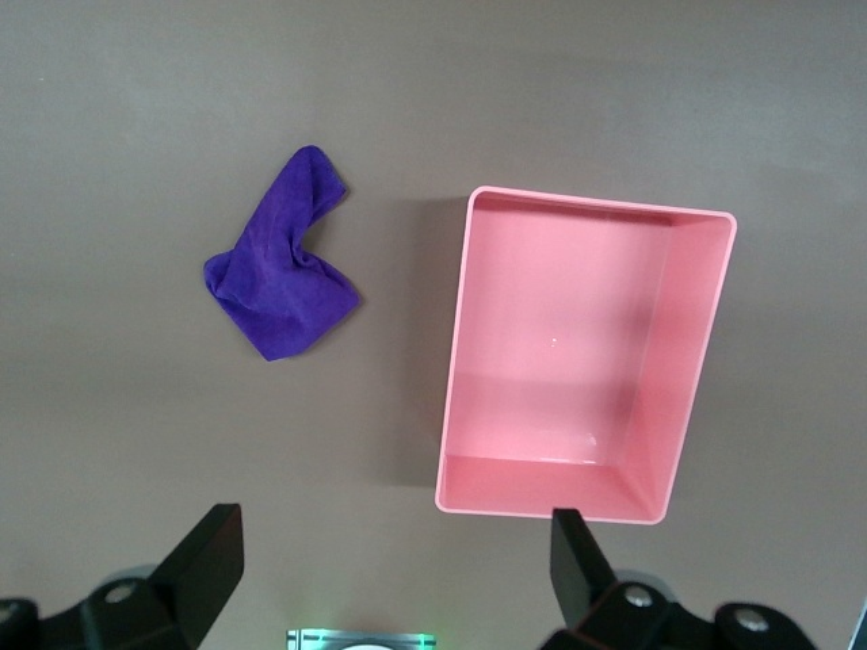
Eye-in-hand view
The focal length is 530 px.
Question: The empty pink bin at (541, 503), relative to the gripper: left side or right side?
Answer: right

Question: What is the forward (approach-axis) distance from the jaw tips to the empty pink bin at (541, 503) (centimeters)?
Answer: 36.9 centimeters

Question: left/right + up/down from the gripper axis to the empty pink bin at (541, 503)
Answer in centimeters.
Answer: right: 12.4 centimeters; down: 17.0 centimeters

